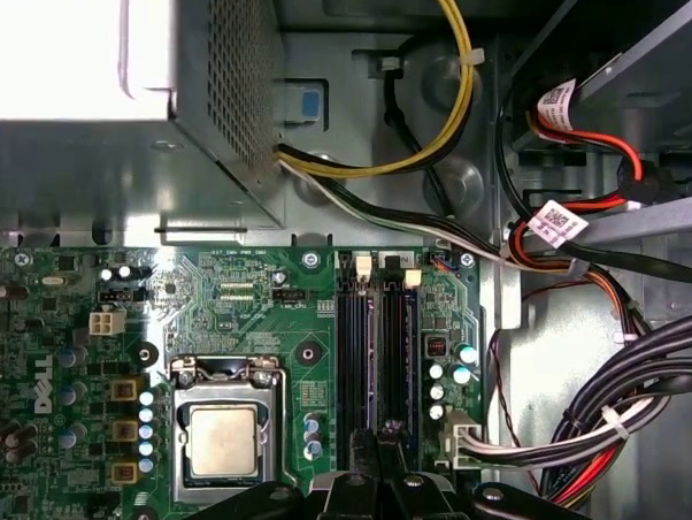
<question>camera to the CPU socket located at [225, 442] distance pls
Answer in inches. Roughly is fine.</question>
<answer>8</answer>
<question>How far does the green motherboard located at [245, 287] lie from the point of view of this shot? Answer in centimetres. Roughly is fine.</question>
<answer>21</answer>
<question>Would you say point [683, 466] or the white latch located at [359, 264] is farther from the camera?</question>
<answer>point [683, 466]</answer>
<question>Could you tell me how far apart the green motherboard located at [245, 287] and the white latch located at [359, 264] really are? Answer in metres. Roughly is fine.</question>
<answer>0.06</answer>
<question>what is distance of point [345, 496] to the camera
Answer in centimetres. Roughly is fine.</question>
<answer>10</answer>
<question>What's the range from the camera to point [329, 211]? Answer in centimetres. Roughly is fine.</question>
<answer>22</answer>
